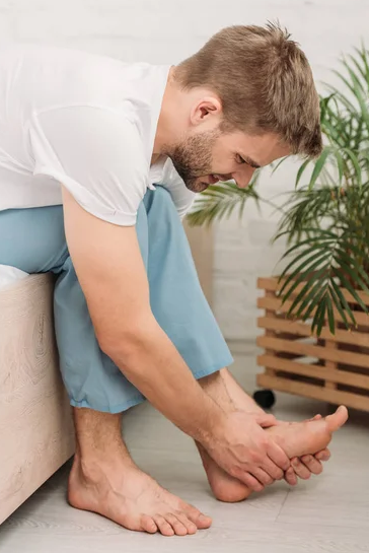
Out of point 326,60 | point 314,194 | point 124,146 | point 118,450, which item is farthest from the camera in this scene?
point 326,60

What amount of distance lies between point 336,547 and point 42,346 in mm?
596

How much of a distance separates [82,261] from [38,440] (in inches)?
14.1

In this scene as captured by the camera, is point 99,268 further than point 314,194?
No

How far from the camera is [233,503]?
5.19ft

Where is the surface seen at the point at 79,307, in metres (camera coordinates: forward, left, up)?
(1.47, 0.18, -0.05)

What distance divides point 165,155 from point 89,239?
30 centimetres

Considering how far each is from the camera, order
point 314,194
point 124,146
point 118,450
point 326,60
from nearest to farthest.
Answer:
1. point 124,146
2. point 118,450
3. point 314,194
4. point 326,60

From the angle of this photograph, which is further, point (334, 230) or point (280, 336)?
point (334, 230)

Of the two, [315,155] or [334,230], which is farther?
[334,230]

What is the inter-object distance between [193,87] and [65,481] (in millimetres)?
812

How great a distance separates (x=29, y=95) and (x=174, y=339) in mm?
503

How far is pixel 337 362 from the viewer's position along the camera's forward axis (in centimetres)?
205

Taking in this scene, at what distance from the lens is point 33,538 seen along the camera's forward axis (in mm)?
1423

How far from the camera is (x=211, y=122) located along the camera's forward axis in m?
1.44

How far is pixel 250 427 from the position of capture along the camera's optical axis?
1544 mm

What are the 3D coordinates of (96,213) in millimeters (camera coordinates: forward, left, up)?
(1294, 133, 95)

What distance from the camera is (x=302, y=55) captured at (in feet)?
4.79

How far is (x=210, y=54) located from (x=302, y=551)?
0.84m

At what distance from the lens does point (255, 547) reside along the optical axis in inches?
54.8

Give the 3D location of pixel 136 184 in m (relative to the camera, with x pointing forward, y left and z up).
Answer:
(1.32, 0.07, 0.14)

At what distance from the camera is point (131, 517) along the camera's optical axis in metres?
1.45

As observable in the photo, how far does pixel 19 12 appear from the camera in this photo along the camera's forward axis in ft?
9.51
